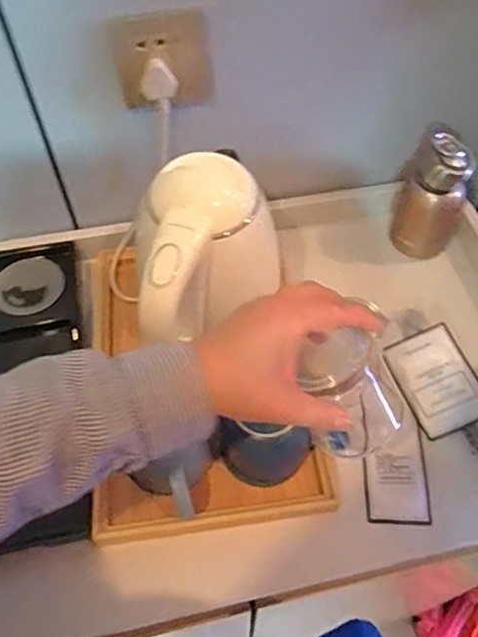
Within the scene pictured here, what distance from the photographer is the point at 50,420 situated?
306 millimetres

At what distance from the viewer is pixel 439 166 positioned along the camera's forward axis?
0.59 meters

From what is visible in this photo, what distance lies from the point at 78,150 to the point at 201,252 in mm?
235

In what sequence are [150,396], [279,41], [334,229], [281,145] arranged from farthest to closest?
[334,229] > [281,145] > [279,41] > [150,396]

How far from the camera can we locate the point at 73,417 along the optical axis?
1.007 ft

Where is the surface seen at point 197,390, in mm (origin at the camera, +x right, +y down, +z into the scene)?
(-24, 41, 319)

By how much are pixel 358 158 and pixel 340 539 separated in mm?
419

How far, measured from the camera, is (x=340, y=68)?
57.1 centimetres

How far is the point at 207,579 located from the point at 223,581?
1.4 centimetres

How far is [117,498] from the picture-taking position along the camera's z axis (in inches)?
20.12

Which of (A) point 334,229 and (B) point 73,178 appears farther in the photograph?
(A) point 334,229

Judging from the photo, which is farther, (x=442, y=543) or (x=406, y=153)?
(x=406, y=153)

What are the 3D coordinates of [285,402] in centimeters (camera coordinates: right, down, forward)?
(2.8, 5.0, 33.1)

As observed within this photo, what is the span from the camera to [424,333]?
59.3 centimetres

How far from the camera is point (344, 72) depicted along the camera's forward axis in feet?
1.89

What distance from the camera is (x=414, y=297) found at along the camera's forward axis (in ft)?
2.18

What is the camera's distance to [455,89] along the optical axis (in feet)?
1.99

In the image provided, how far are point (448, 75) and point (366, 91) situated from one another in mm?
92

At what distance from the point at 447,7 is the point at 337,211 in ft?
0.85

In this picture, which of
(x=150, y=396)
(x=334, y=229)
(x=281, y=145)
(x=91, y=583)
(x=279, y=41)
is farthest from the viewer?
(x=334, y=229)

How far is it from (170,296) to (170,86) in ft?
0.73

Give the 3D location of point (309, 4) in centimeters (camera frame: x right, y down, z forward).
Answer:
(6.8, -30.4, 52.2)

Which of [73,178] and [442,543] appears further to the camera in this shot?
[73,178]
